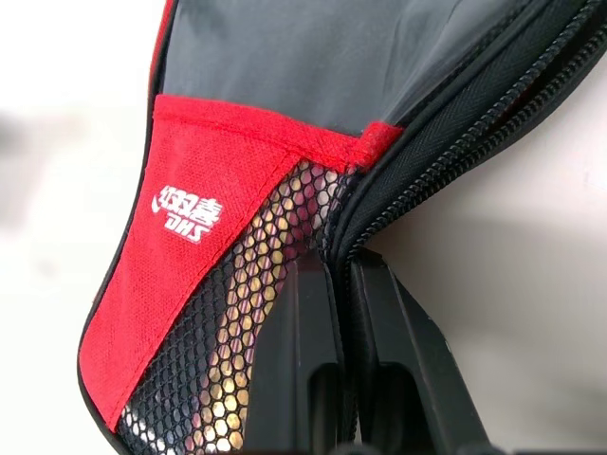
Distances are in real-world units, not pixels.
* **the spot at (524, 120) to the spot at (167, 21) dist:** 15 cm
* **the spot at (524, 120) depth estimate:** 7 cm
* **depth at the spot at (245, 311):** 10 cm
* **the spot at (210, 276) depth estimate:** 11 cm
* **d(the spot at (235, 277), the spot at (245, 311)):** 1 cm
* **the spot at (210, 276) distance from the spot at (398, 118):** 7 cm
